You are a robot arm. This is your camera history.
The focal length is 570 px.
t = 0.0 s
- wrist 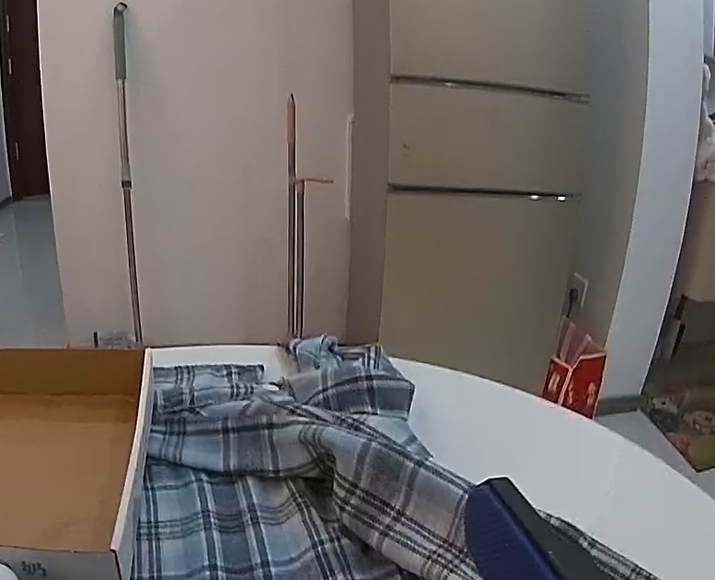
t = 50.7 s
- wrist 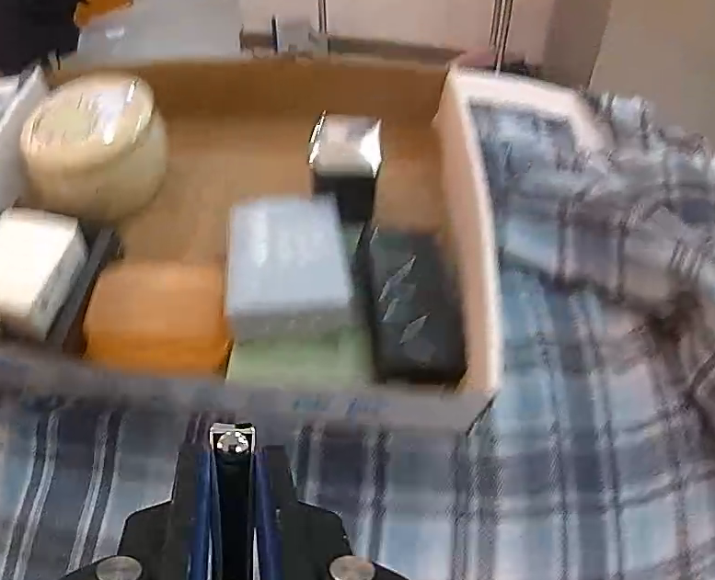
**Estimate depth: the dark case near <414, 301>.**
22.2cm, roughly.

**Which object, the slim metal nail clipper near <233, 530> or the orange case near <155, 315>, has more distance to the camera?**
Farther: the orange case

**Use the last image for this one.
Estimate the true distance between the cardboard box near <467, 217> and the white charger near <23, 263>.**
Best guess: 19.2cm.

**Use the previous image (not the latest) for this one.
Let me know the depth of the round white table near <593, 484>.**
35.7cm.

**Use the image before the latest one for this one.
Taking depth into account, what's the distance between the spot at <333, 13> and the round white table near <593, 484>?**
approx 153.4cm

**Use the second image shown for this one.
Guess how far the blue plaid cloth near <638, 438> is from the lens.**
Approximately 21.8cm.

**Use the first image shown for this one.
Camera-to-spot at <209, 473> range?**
That's 33.2cm.

